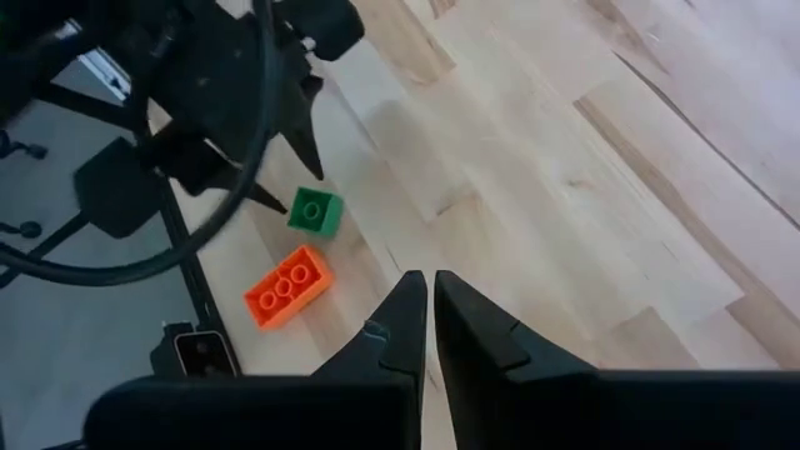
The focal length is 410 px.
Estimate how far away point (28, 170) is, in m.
1.865
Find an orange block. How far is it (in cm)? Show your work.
Pixel: (293, 285)
Endpoints: (253, 317), (323, 259)
Size in pixels = sqrt((323 - 253)^2 + (317 - 259)^2) = 91 px
Physical size ≈ 6.9 cm
Distance = focal length * physical size / size in pixels = 410 * 6.9 / 91 = 31.1 cm
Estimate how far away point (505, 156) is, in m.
0.293
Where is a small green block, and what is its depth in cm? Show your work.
Pixel: (315, 216)
Endpoints: (292, 205), (339, 218)
Size in pixels = sqrt((339 - 292)^2 + (218 - 205)^2) = 49 px
Physical size ≈ 3.8 cm
Distance = focal length * physical size / size in pixels = 410 * 3.8 / 49 = 31.8 cm
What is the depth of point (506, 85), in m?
0.304
